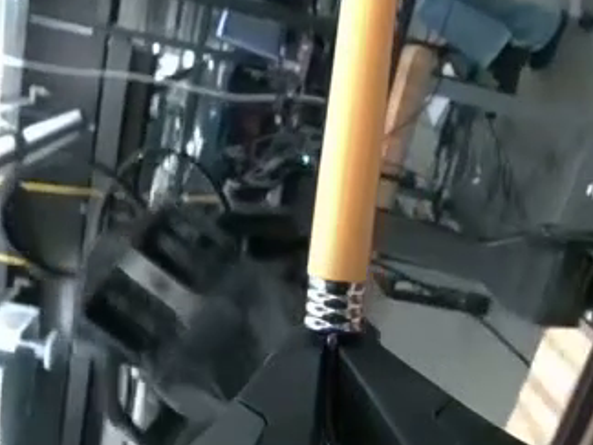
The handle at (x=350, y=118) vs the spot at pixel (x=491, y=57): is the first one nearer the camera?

yes

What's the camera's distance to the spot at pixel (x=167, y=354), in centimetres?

It's about 20.6 cm away.

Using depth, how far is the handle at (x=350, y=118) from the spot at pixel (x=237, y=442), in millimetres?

Somewhere around 57 mm.

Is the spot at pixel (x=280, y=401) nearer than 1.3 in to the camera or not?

no

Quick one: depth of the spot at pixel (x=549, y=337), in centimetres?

Maybe 74.0 cm.

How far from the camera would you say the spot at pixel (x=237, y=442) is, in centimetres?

Its depth is about 6.3 cm.

